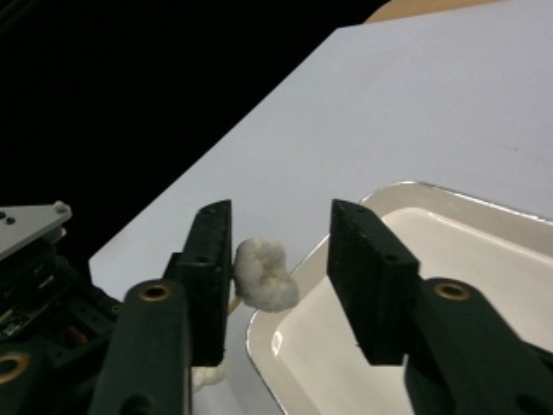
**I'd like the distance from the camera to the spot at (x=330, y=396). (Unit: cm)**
19.4 cm.

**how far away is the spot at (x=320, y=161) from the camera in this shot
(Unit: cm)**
It's about 35.7 cm away.

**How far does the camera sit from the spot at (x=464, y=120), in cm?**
28.5 cm.

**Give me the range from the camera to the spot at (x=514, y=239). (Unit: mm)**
The depth is 195 mm.

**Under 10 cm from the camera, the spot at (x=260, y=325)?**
No.

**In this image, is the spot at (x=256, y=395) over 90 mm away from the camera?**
Yes.

